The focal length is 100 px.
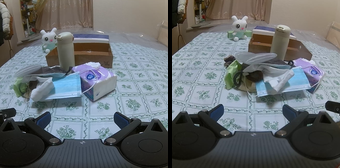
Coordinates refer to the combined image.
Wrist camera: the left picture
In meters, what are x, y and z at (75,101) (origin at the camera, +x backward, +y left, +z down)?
(-0.299, 0.027, 0.056)

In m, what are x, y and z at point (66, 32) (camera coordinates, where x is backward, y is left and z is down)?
(-0.330, 0.067, -0.199)

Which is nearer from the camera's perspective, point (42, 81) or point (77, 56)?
point (42, 81)

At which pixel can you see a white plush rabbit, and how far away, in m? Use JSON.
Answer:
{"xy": [49, 39], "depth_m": 0.618}

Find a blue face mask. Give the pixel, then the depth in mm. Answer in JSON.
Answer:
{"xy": [67, 87], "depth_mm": 281}

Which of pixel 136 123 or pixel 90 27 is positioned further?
pixel 90 27

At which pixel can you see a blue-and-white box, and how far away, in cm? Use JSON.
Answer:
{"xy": [90, 38], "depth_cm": 71.2}

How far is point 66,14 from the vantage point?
1.767 metres

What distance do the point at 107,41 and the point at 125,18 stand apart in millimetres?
1022

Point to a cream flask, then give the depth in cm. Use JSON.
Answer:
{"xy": [65, 50], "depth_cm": 34.9}

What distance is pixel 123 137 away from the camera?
6.2cm

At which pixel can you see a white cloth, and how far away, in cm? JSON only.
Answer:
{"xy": [42, 89], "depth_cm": 24.5}

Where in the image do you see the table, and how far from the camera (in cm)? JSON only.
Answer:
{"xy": [147, 84], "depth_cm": 35.0}

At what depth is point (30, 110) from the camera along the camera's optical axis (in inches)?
10.86

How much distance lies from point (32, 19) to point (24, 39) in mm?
692

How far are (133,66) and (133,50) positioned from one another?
267 millimetres

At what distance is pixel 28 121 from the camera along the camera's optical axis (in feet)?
0.271

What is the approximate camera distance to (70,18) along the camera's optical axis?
1.823m

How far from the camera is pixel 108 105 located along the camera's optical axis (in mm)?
279

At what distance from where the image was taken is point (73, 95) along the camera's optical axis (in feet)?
0.877

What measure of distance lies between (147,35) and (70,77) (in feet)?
5.505

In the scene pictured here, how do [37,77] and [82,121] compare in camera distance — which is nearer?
[82,121]

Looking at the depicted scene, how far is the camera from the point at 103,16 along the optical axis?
120.2 cm
